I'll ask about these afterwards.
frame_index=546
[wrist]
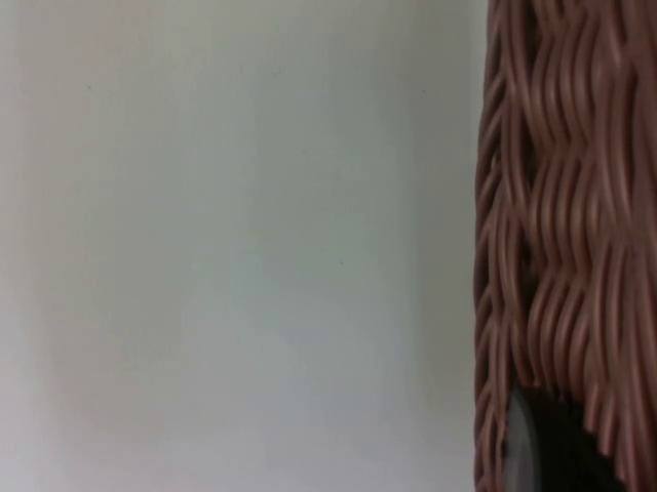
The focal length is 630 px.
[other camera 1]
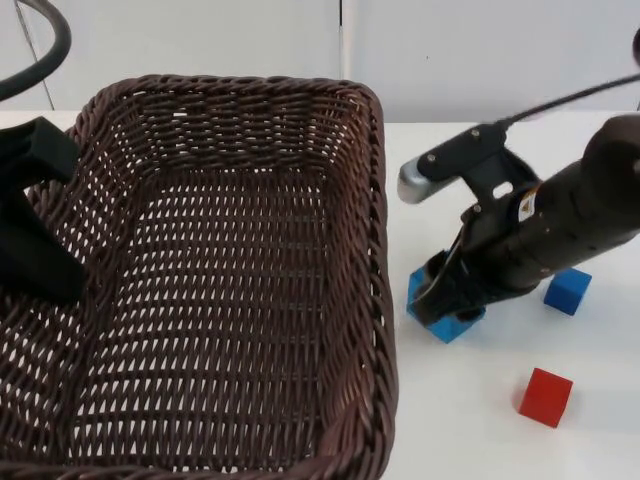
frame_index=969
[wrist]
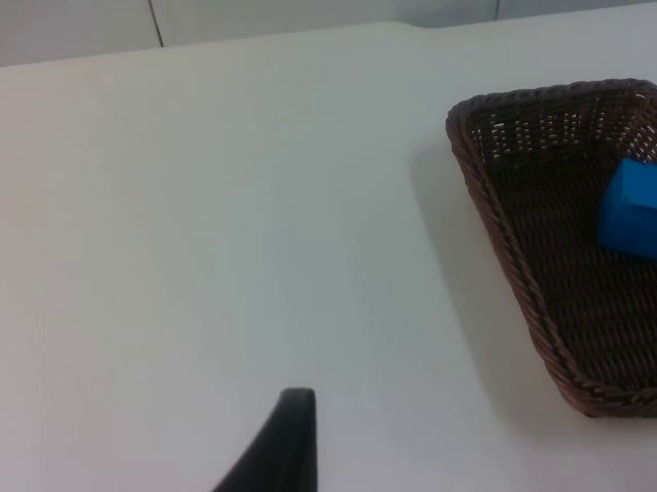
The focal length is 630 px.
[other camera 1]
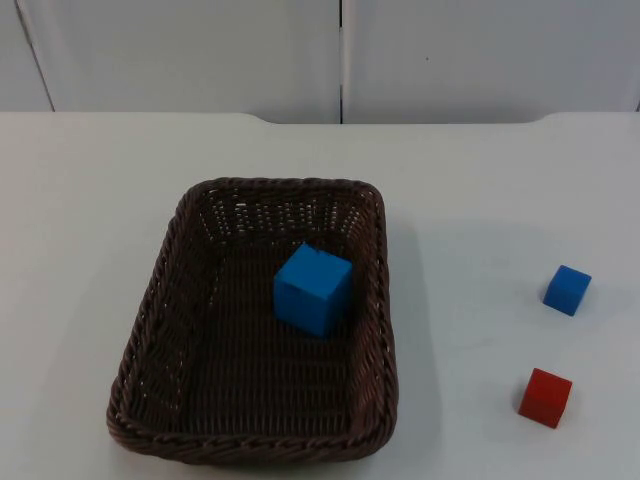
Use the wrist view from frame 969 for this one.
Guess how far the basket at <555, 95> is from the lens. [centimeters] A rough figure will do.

54 centimeters

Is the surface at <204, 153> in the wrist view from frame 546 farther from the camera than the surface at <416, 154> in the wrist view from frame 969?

No

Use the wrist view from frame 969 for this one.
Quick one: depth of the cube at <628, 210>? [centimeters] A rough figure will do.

46 centimeters

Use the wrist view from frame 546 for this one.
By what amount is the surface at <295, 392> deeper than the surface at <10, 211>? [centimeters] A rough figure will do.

5 centimeters

